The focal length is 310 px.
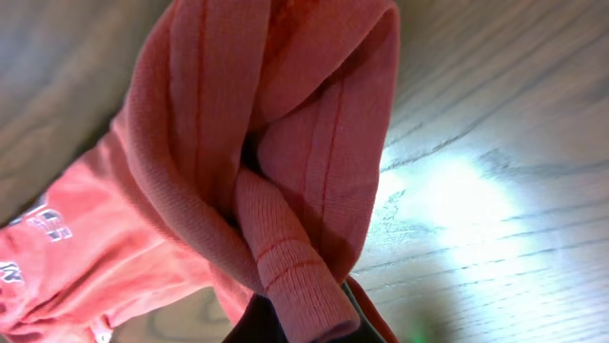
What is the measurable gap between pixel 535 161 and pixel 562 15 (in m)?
0.072

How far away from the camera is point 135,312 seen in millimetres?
340

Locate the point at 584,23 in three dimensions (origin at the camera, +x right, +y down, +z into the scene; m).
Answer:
(0.123, -0.064, 0.133)

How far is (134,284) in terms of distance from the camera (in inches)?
12.19

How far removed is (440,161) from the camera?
18.0 cm

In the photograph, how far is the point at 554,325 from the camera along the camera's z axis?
0.218m

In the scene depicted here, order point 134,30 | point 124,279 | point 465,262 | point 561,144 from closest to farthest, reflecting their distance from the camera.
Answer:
point 561,144 < point 134,30 < point 465,262 < point 124,279

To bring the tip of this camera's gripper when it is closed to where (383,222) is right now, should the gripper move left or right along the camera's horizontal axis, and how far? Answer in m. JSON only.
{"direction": "right", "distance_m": 0.057}

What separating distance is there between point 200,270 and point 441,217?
209 mm

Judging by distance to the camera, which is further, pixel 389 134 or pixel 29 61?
pixel 29 61

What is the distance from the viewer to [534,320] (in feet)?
0.725

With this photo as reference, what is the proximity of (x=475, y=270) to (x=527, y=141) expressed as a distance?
0.321ft

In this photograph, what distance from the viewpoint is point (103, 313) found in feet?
1.120

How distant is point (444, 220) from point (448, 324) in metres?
0.104

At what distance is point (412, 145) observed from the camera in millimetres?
180

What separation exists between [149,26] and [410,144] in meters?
0.170

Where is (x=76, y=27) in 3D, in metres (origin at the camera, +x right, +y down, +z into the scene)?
(-0.144, -0.091, 0.196)

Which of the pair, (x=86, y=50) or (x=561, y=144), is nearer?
(x=561, y=144)

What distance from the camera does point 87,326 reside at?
35.5 centimetres

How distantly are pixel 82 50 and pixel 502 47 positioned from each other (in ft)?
0.817

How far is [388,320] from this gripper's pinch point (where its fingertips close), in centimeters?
20.2

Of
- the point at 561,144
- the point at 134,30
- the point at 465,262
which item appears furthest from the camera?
the point at 465,262

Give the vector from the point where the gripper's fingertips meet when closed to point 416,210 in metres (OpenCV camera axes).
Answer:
(0.075, -0.009, 0.106)

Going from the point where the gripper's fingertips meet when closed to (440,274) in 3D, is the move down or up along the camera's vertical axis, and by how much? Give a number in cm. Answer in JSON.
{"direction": "down", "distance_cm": 4.1}

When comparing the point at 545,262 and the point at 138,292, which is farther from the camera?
the point at 138,292

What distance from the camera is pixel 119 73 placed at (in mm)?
205

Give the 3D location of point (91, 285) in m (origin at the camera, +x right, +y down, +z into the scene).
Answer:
(-0.214, 0.117, 0.312)
